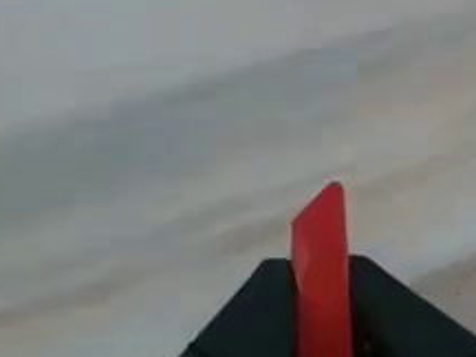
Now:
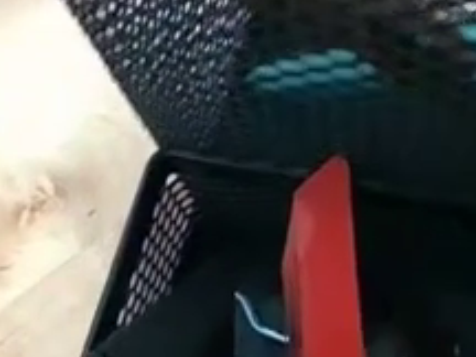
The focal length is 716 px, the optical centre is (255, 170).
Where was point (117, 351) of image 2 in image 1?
on the gripper
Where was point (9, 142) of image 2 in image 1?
out of view
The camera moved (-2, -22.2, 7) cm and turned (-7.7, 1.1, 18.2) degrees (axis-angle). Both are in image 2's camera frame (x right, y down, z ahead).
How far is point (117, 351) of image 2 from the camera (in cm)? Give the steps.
Same point in image 1: it moves with the camera, so can't triangulate
Depth by eye: about 7.5 cm
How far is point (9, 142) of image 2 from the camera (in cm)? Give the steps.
Same point in image 1: out of view, so can't triangulate
Depth by eye: about 16.3 cm
